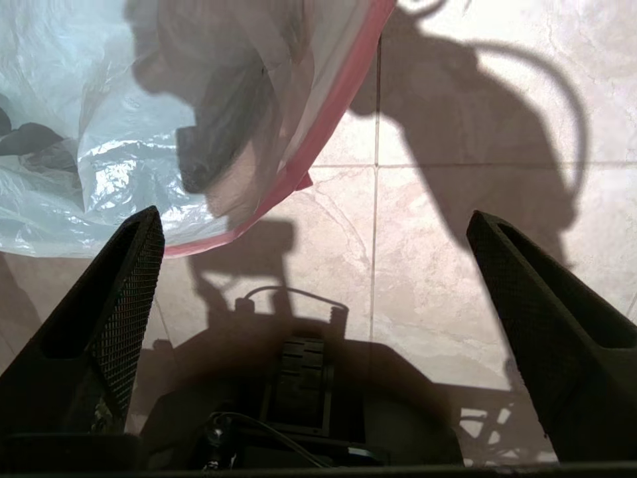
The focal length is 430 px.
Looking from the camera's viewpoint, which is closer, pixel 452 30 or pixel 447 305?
pixel 452 30

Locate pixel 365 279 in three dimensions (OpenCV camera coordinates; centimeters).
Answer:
(5.8, 5.1, 54.4)

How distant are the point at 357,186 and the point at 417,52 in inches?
5.75

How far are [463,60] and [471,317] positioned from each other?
1.032 feet

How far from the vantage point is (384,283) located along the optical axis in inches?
21.39

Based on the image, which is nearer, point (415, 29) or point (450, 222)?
point (415, 29)

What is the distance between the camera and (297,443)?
46.7 cm

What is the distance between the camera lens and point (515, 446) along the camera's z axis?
2.245ft

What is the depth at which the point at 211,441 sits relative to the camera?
0.445 meters

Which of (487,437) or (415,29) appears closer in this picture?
(415,29)

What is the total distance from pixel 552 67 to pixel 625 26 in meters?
0.057

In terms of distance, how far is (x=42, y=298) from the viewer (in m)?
0.623

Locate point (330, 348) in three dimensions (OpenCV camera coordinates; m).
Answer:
(0.016, 0.157, 0.614)

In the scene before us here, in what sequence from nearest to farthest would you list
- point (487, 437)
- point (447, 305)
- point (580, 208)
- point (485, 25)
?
1. point (485, 25)
2. point (580, 208)
3. point (447, 305)
4. point (487, 437)

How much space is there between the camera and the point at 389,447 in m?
0.561

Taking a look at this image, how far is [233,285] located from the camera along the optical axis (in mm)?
569

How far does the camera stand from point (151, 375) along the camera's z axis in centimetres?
68.7

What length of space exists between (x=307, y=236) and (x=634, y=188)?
340 millimetres

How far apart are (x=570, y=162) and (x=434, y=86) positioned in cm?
15.9

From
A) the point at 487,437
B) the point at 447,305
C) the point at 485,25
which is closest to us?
the point at 485,25

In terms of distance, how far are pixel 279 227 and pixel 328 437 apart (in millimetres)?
250

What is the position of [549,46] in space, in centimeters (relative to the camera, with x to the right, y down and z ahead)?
(20.1, -16.9, 38.6)

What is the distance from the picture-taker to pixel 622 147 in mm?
426
